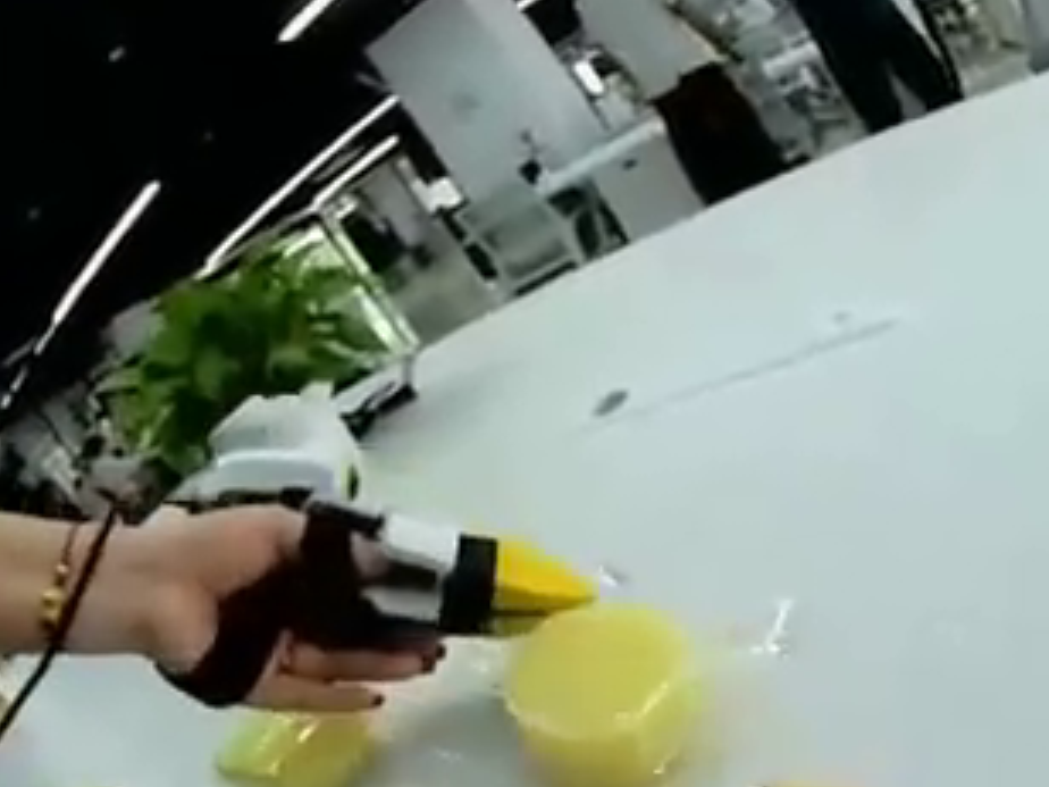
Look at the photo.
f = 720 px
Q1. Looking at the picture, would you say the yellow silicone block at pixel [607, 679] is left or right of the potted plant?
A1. right

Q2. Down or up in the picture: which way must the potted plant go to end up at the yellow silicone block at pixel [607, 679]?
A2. down

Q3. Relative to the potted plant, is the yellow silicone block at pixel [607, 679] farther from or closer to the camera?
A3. closer

